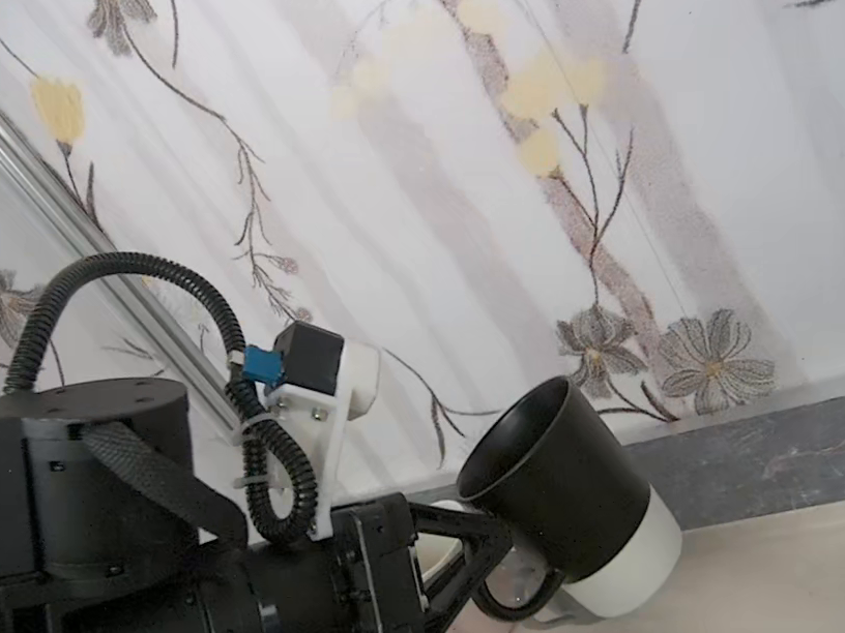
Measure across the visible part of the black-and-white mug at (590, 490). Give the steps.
Physical size ≈ 6.8 cm
Edge pixels: (536, 550), (626, 451)
Size in pixels = √((626 − 536)² + (550 − 451)²) = 134 px
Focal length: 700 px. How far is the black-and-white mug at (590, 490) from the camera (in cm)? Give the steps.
Depth = focal length × physical size ÷ size in pixels = 700 × 6.8 ÷ 134 = 35.5 cm
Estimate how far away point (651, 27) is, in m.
0.521
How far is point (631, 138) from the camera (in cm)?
56.9
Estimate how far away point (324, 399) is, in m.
0.315
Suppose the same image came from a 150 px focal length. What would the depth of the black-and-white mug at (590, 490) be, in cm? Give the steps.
Depth = focal length × physical size ÷ size in pixels = 150 × 6.8 ÷ 134 = 7.6 cm
